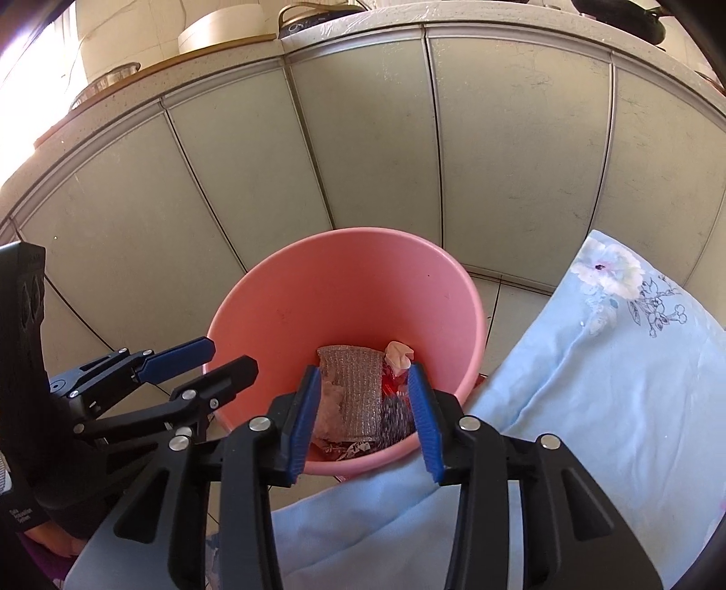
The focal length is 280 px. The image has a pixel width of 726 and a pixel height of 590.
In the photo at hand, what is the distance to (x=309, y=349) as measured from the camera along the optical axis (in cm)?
34.8

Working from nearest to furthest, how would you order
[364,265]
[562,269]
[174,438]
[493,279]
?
[174,438] → [364,265] → [562,269] → [493,279]

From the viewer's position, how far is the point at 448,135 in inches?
21.14

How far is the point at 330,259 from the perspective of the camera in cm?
29.0

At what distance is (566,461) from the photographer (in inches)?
2.12

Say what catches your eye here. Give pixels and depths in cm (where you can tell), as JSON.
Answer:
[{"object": "light blue floral cloth", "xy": [613, 385]}, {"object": "scourer", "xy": [396, 415], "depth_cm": 28.6}]

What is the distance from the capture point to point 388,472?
13.1cm

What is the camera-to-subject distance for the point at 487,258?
74.2cm

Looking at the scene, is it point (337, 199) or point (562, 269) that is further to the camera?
point (337, 199)

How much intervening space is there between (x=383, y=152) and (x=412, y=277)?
0.522m

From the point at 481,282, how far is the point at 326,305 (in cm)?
64.8

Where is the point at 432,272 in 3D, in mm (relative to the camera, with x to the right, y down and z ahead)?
(62, -25, 249)

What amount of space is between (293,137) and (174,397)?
75.7cm

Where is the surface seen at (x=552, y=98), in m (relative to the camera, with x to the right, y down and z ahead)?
(0.374, -0.401, 0.349)

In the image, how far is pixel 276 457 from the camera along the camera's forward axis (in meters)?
0.066

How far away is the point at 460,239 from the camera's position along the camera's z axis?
0.746m

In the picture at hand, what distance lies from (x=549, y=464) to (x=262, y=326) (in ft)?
0.884

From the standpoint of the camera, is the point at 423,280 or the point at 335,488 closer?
the point at 335,488
